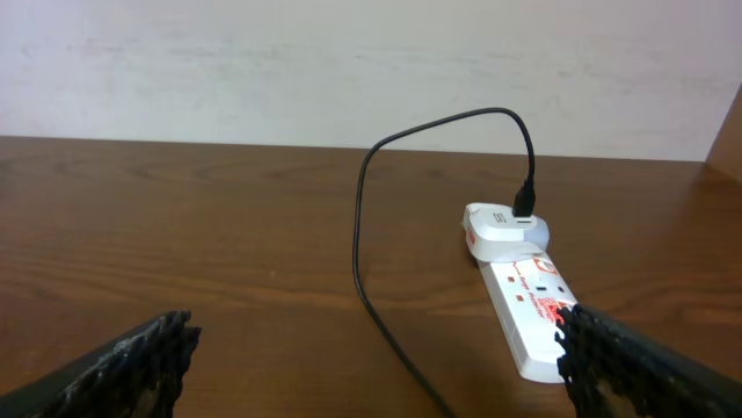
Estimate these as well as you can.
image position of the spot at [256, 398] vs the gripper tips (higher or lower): lower
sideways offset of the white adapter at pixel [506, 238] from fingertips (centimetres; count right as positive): +12.2
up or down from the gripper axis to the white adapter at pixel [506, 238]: down
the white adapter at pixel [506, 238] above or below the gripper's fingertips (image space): above
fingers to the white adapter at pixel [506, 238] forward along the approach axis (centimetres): 22.1
